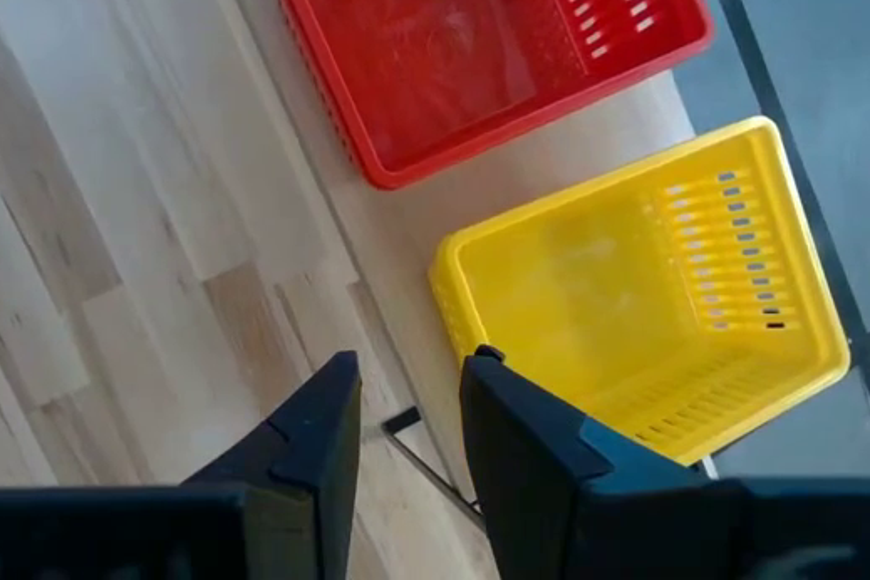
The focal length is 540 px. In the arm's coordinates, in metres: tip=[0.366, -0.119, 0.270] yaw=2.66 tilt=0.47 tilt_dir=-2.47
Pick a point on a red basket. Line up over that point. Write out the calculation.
Red basket: at (455, 59)
Going straight down, the gripper lands at: (296, 330)
Error right in the picture: about 0.060 m
Error up in the picture: about 0.132 m
Picture right, in the arm's axes = (cos(yaw), sin(yaw)) = (cos(2.66), sin(2.66)) = (-0.886, 0.463)
Picture up, in the arm's axes = (-sin(yaw), cos(yaw)) = (-0.463, -0.886)
Move = error right * picture right + error up * picture up = 0.060 * (-0.886, 0.463) + 0.132 * (-0.463, -0.886) = (-0.114, -0.089) m
Goal = tip + move = (0.366, -0.119) + (-0.114, -0.089) = (0.252, -0.208) m
Length of the move = sqrt((-0.114)^2 + (-0.089)^2) = 0.145 m
Already lined up (within 0.02 m)? 0.145 >= 0.02, so no
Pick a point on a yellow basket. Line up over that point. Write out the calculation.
Yellow basket: at (641, 284)
Going straight down, the gripper lands at: (296, 330)
Error right in the picture: about 0.156 m
Error up in the picture: about 0.027 m
Picture right, in the arm's axes = (cos(yaw), sin(yaw)) = (cos(2.66), sin(2.66)) = (-0.886, 0.463)
Picture up, in the arm's axes = (-sin(yaw), cos(yaw)) = (-0.463, -0.886)
Move = error right * picture right + error up * picture up = 0.156 * (-0.886, 0.463) + 0.027 * (-0.463, -0.886) = (-0.151, 0.048) m
Goal = tip + move = (0.366, -0.119) + (-0.151, 0.048) = (0.215, -0.071) m
Length of the move = sqrt((-0.151)^2 + 0.048^2) = 0.158 m
Already lined up (within 0.02 m)? 0.158 >= 0.02, so no
